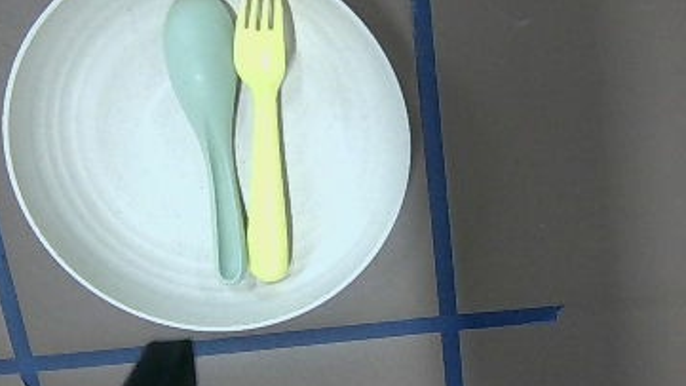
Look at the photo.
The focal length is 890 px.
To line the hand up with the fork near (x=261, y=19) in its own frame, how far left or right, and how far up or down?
8.4 cm to the left, then 4.2 cm up
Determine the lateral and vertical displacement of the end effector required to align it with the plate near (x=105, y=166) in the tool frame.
17.0 cm to the left, then 3.5 cm down
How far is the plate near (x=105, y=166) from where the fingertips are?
around 34.6 cm
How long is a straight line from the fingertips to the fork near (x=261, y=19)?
around 29.9 cm
